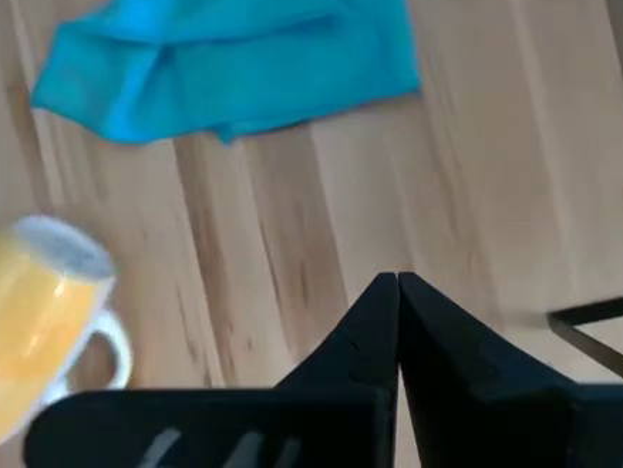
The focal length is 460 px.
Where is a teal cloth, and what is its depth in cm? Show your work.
Location: (236, 46)
Edge pixels: (51, 52), (411, 41)
Apparent size = √((411 - 51)² + (52 - 41)²) = 360 px
Real size ≈ 22.5 cm
Depth = focal length · real size / apparent size = 460 · 22.5 / 360 = 28.8 cm
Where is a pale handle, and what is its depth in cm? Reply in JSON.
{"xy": [107, 326], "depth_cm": 28.5}
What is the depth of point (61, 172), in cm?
29.5
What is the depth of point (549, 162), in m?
0.274
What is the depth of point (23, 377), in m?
0.220
